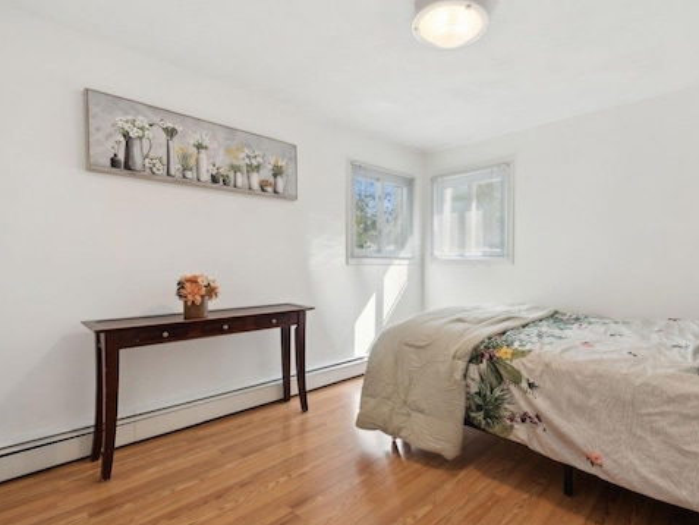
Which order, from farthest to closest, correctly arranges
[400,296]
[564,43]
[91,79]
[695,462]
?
[400,296] → [91,79] → [564,43] → [695,462]

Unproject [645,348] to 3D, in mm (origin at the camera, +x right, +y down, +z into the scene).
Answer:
(1480, 428, 1624)

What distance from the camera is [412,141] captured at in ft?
12.4

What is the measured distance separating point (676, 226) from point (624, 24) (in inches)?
59.2

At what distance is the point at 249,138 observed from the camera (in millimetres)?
2869

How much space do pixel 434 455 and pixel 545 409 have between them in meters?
0.76

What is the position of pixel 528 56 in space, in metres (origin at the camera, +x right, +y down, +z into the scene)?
(1.09, -1.24, 2.08)

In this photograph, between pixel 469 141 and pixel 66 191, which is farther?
pixel 469 141

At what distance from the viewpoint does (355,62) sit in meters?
2.32

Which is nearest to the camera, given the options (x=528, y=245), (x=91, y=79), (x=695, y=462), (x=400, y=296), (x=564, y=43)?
(x=695, y=462)

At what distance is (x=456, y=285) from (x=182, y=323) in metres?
2.66

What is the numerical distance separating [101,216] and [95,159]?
1.06ft

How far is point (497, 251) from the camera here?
3464 mm

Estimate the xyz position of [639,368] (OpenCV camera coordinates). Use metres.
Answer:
(1.23, 0.45, 1.38)

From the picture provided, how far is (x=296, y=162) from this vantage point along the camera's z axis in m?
3.13

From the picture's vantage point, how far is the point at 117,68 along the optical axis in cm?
239

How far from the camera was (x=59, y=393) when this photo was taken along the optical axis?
223 centimetres

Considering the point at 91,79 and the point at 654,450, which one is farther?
the point at 91,79

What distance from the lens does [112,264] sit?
7.79ft

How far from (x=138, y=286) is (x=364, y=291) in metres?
1.87

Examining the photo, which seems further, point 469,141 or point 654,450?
point 469,141

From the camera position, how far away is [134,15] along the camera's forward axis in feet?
6.78

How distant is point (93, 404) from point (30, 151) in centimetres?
142
